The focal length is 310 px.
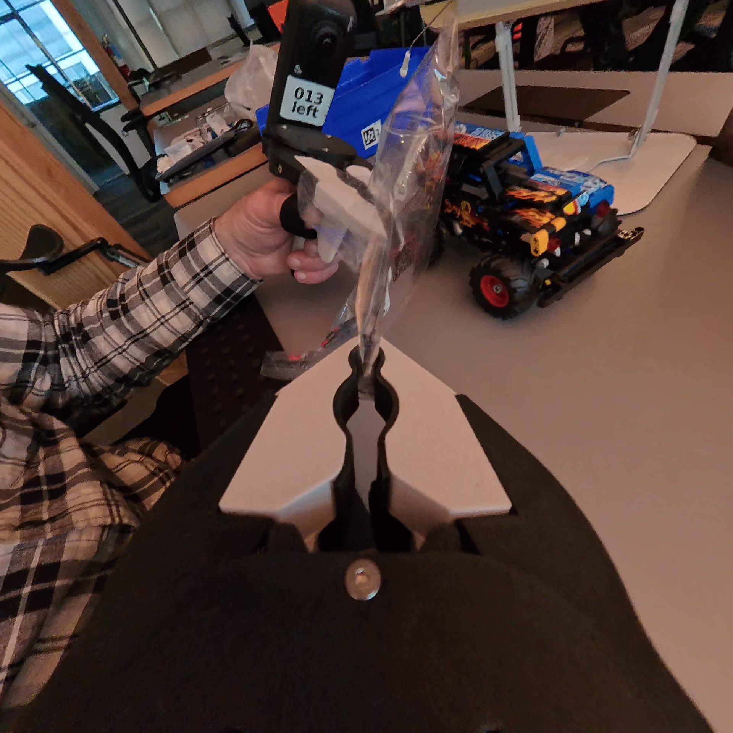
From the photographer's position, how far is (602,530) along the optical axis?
16.9 cm

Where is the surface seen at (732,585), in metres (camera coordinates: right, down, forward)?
(0.172, 0.103, 0.144)

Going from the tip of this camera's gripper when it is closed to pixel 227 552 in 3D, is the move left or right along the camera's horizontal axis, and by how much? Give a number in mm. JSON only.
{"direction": "left", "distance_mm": 26}

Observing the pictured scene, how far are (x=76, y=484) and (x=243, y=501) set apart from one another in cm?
24.9

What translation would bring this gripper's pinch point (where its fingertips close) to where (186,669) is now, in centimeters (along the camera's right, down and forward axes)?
(-2.4, 5.5, -11.2)

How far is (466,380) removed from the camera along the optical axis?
247mm

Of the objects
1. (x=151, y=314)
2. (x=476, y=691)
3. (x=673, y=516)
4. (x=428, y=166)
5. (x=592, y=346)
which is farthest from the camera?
(x=151, y=314)

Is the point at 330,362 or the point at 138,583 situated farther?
the point at 330,362

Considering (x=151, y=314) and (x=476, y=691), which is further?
(x=151, y=314)

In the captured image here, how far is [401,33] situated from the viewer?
2232mm

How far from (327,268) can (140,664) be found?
0.982 feet

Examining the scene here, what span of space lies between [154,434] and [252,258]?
0.305m

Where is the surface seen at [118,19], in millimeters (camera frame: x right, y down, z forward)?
(-3362, -4703, 4170)

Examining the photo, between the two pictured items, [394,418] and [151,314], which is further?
[151,314]

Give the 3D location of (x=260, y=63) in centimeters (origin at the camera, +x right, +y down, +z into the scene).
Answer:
(-27.7, -79.5, 80.8)

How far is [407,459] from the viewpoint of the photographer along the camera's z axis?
7.4 cm

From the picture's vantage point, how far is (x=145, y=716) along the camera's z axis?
0.121ft

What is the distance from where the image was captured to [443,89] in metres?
0.121

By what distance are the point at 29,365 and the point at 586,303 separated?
515 mm

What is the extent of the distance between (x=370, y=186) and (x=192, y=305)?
26.0cm

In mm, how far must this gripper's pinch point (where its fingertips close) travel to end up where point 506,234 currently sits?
174

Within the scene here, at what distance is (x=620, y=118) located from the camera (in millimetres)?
411

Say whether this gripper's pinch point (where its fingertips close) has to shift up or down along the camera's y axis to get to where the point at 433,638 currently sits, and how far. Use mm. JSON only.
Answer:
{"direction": "down", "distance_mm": 53}

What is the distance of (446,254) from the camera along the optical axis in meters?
0.347

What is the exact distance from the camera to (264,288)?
0.408 m

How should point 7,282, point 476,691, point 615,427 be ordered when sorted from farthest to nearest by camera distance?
point 7,282 → point 615,427 → point 476,691

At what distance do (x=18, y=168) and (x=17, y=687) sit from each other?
2.339ft
